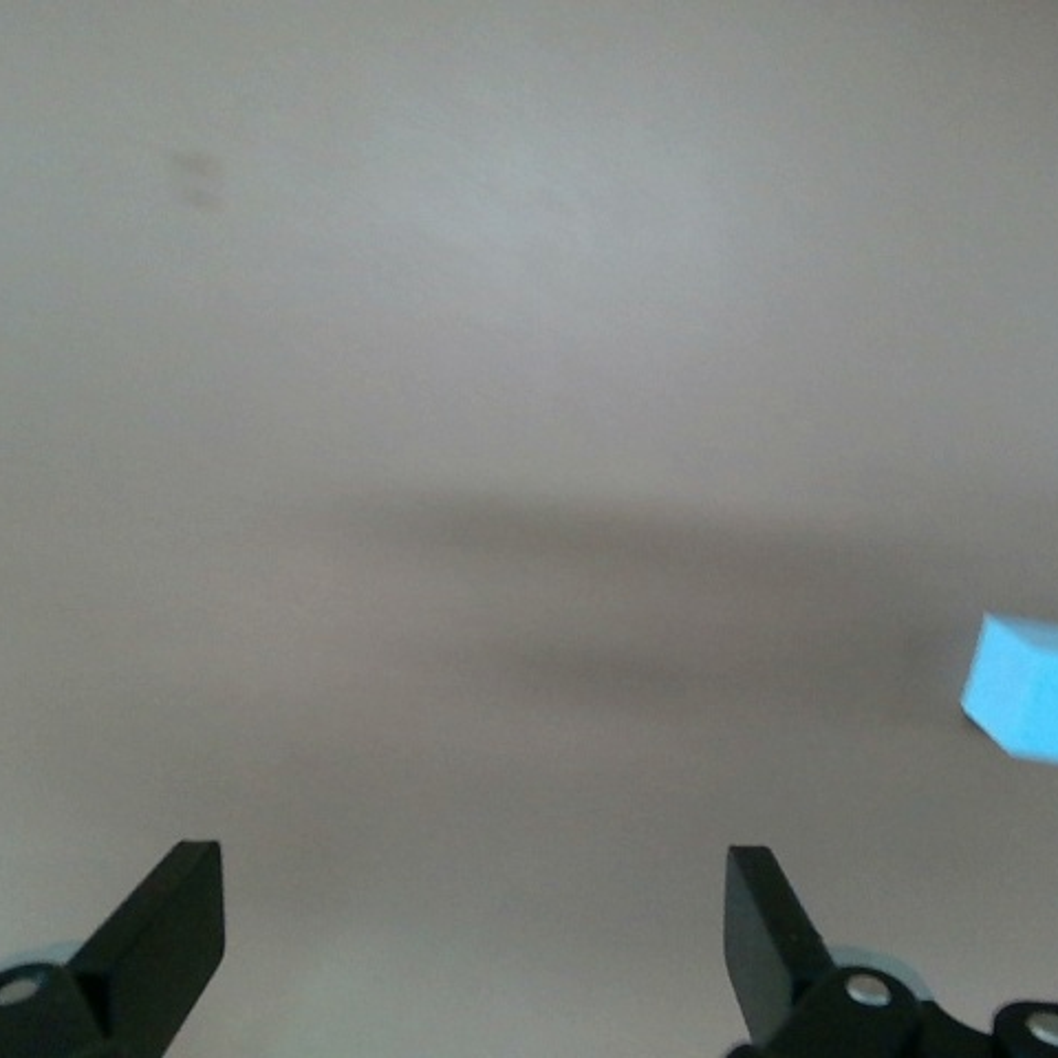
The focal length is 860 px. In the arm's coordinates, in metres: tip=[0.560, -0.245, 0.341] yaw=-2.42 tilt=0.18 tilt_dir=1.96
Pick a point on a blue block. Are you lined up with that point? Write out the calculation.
Blue block: at (1050, 693)
Spot straight below the gripper: (547, 493)
Offset right in the picture ≈ 0.277 m
Offset up in the picture ≈ -0.106 m
Picture right, in the arm's axes = (cos(yaw), sin(yaw)) = (cos(-2.42), sin(-2.42)) = (-0.751, -0.661)
Picture up, in the arm's axes = (-sin(yaw), cos(yaw)) = (0.661, -0.751)
Move = offset right × picture right + offset up × picture up = 0.277 × (-0.751, -0.661) + (-0.106) × (0.661, -0.751) = (-0.278, -0.103) m
Goal = tip + move = (0.560, -0.245) + (-0.278, -0.103) = (0.282, -0.348) m
Length of the move = √((-0.278)² + (-0.103)²) = 0.296 m
Lined up (within 0.02 m)? 0.296 ≥ 0.02, so no
